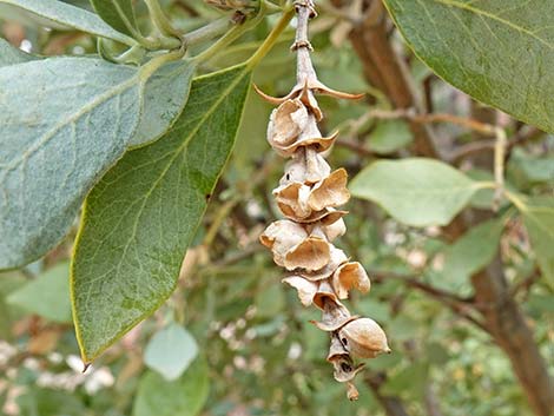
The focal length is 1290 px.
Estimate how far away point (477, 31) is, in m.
0.236
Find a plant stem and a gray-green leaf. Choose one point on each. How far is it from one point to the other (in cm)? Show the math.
Plant stem: at (271, 38), depth ≈ 24.4 cm
Gray-green leaf: at (152, 215), depth ≈ 23.9 cm
Gap in the image plane ≈ 4.0 cm
Depth gap = 24.4 − 23.9 = 0.5 cm
Straight-line distance = √(gap in the image plane² + depth gap²) = √(4.0² + 0.5²) = 4.0 cm
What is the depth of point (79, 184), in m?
0.209
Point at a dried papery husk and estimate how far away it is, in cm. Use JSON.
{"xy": [307, 98], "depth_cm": 21.2}
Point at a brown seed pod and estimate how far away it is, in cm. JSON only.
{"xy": [363, 338], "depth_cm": 19.7}
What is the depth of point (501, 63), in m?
0.234
